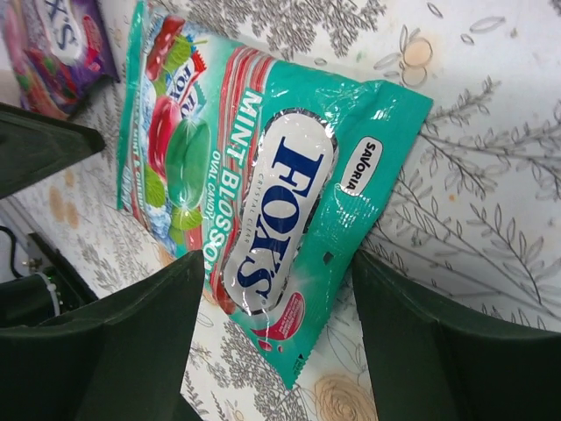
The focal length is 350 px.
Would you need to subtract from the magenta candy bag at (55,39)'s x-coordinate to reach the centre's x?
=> no
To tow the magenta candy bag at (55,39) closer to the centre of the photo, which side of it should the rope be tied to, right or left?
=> right
